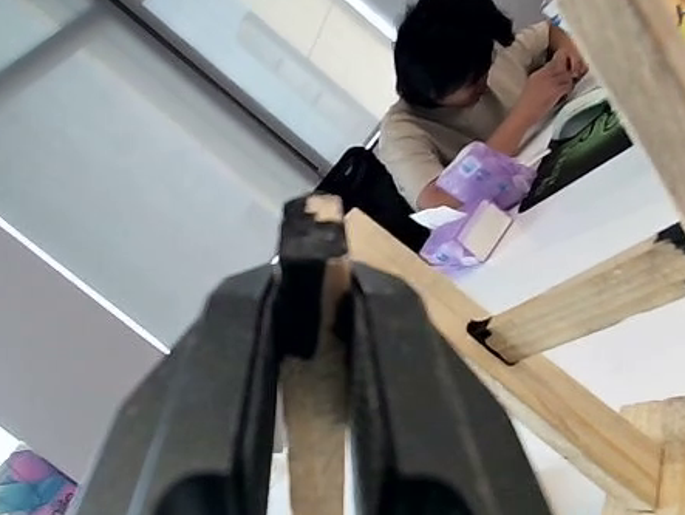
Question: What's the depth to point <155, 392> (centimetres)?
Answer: 6.4 cm

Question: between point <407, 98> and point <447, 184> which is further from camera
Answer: point <407, 98>

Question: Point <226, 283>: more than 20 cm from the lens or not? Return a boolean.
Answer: false

